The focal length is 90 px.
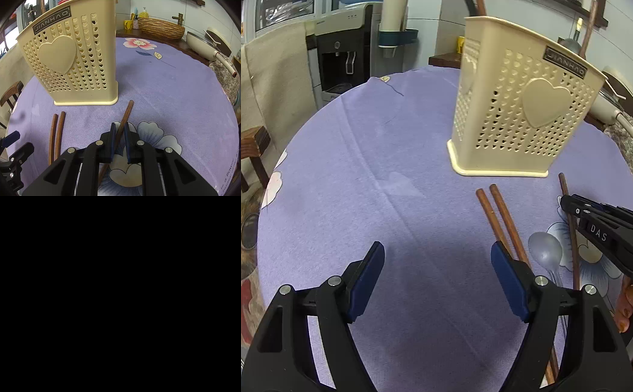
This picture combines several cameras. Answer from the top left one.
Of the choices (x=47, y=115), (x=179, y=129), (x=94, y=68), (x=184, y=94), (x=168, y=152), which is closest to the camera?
(x=168, y=152)

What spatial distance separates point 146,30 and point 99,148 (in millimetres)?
710

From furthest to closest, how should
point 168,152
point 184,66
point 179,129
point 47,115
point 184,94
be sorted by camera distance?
point 184,66
point 184,94
point 47,115
point 179,129
point 168,152

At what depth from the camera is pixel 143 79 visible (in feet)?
0.634

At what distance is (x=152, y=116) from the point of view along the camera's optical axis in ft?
0.457

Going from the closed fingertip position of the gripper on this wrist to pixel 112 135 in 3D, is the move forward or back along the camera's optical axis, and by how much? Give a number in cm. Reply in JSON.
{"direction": "back", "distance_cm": 3.6}

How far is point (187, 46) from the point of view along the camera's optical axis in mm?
459

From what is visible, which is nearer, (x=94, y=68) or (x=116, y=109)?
(x=94, y=68)

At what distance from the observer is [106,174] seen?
3.51 inches

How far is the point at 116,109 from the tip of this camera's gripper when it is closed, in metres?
0.032

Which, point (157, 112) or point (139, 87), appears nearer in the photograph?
point (157, 112)

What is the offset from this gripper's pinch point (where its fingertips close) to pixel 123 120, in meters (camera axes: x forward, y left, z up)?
(0.005, -0.004, 0.008)

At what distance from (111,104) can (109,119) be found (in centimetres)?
2.8

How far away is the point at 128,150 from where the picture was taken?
0.073 m

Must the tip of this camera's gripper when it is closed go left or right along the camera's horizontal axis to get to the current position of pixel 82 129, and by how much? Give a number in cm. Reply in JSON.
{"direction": "left", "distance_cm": 5.8}

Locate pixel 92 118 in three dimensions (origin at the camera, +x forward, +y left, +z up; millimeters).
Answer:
(139, 43, -26)

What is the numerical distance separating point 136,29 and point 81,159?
1013 mm

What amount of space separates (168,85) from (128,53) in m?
0.177

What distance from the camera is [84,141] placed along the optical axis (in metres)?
0.116

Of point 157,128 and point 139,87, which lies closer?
point 157,128

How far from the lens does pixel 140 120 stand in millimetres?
135

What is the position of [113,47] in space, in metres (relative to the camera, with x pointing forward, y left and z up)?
(0.086, 0.007, 0.057)

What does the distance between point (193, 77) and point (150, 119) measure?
204 millimetres

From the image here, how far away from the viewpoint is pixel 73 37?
64 mm

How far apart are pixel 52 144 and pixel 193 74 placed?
37.7 cm

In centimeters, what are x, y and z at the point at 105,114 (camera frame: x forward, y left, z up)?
(14.4, 2.3, -2.0)

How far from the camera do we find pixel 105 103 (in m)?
0.151
